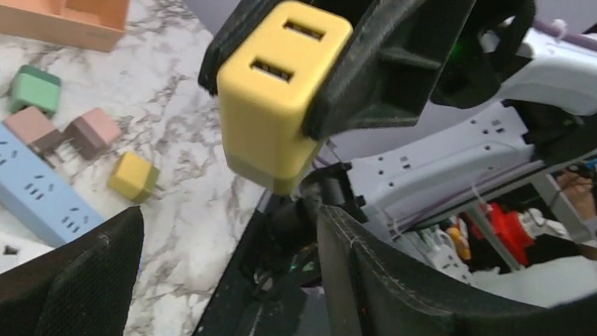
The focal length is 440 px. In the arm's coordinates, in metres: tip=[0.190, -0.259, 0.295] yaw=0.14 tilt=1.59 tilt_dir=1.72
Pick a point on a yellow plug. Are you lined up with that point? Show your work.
Yellow plug: at (281, 95)
Where the gripper would land if it went straight down: (229, 215)
Gap right in the image ≈ -0.024 m (measured parallel to the ground, though from here the point appears right of the landing spot)
Gap up in the image ≈ 0.001 m
Image right, in the arm's axes = (cos(yaw), sin(yaw)) = (cos(0.14), sin(0.14)) = (0.990, 0.140)
Image up, in the arm's axes = (-sin(yaw), cos(yaw)) = (-0.140, 0.990)
Move = gap right × image right + gap up × image up = -0.024 × (0.990, 0.140) + 0.001 × (-0.140, 0.990) = (-0.024, -0.002) m
Goal = tip + move = (0.190, -0.259) + (-0.024, -0.002) = (0.166, -0.261) m
Length of the move = √((-0.024)² + (-0.002)²) = 0.024 m
Lined up (within 0.02 m)? 0.024 ≥ 0.02, so no
